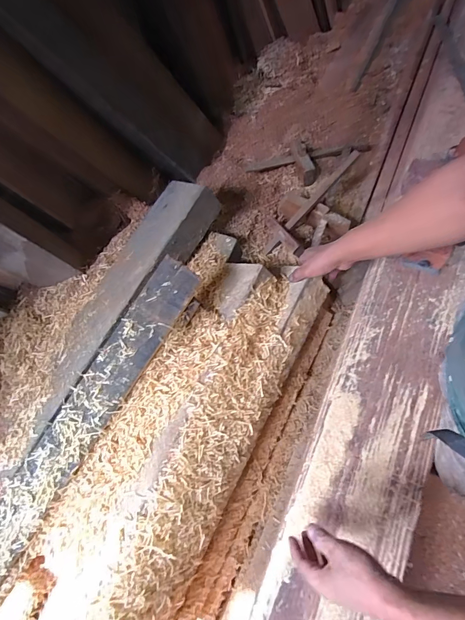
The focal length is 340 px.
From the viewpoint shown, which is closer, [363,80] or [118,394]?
[118,394]

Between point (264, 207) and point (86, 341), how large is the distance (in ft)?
1.846

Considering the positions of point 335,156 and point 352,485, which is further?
point 335,156

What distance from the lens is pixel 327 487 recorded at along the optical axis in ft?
1.958

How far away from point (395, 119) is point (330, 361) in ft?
2.539

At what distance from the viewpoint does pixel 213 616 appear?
741mm

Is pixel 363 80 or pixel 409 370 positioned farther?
pixel 363 80

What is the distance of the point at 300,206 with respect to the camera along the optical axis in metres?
0.858

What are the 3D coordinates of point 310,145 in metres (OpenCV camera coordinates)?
(0.222, -0.471, 0.983)

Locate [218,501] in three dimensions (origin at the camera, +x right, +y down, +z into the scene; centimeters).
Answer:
(-2.6, 35.5, 63.8)

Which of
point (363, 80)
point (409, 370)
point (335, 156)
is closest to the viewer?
point (409, 370)

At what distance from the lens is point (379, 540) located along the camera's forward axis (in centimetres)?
57.1

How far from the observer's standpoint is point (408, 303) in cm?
68.6

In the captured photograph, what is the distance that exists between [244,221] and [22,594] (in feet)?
3.263

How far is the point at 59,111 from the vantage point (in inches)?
29.54

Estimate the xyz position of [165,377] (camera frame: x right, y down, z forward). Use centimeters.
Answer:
(-13.4, 13.4, 68.6)

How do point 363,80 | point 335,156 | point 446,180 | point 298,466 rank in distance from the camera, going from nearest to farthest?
point 446,180
point 298,466
point 335,156
point 363,80

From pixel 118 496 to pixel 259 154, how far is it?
96.4 centimetres

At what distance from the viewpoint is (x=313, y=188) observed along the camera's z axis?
3.072ft

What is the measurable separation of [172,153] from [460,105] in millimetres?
768

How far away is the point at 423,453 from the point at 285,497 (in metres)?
0.324

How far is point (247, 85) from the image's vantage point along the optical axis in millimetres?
1214

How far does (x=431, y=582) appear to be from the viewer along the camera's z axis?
3.670ft
